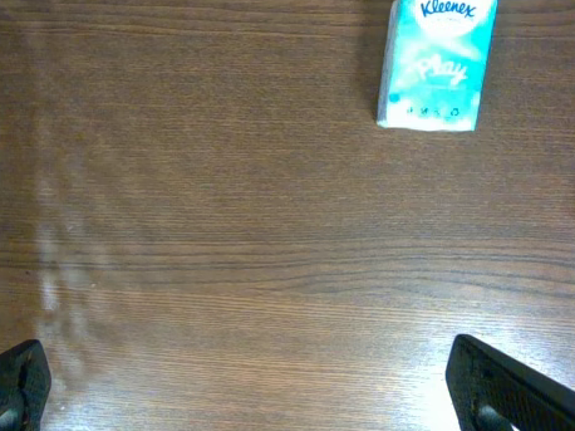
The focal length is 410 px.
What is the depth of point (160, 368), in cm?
31.1
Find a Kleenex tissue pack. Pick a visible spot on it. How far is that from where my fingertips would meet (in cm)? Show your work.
Where the fingertips would meet: at (247, 360), depth ≈ 9.5 cm
Kleenex tissue pack: at (441, 20), depth ≈ 22.6 cm
Forward = object depth − fingertip depth = 22.6 − 9.5 = 13.1 cm
Right of the fingertips ≈ 10.7 cm
Down from the fingertips ≈ -14.3 cm
Distance = √(forward² + right² + down²) = √(13.1² + 10.7² + (-14.3)²) = 22.1 cm
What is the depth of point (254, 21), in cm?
26.1
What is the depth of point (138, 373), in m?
0.314
